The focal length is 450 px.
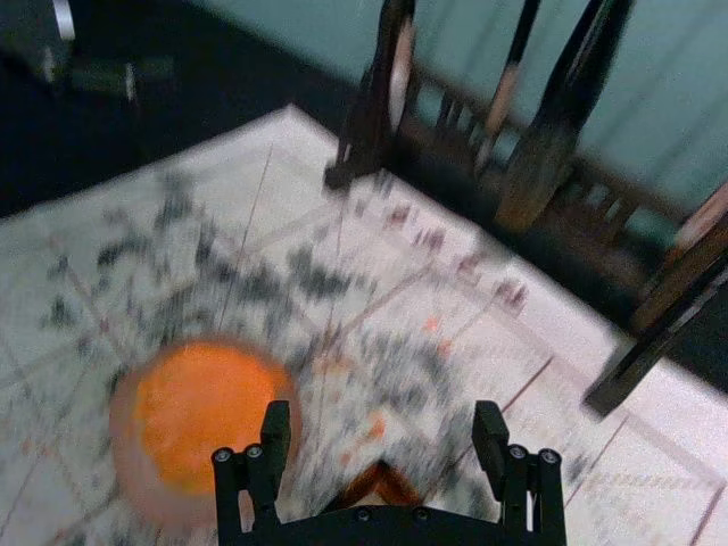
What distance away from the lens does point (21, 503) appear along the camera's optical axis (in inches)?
8.28

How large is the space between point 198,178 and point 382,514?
1.113 ft

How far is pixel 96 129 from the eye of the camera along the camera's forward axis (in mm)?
416

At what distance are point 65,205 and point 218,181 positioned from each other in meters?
0.118

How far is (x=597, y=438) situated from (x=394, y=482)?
12.7cm

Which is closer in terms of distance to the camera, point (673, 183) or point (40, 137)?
point (673, 183)

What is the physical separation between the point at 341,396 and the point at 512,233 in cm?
18.6

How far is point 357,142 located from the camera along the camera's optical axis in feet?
1.168

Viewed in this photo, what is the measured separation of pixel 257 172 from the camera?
1.267 feet

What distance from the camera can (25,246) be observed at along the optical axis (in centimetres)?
31.5

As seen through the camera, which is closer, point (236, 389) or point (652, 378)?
point (236, 389)

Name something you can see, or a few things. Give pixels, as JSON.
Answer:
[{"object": "block", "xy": [380, 488]}]

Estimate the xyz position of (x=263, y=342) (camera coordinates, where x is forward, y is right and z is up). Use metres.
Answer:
(0.274, -0.060, -0.043)

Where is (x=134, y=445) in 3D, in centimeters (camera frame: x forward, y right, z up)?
(21.6, -11.0, -8.4)

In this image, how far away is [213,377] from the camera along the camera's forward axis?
0.780 feet

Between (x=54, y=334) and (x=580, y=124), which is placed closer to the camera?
(x=580, y=124)

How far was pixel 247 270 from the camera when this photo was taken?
0.312 m

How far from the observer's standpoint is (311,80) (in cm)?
50.2
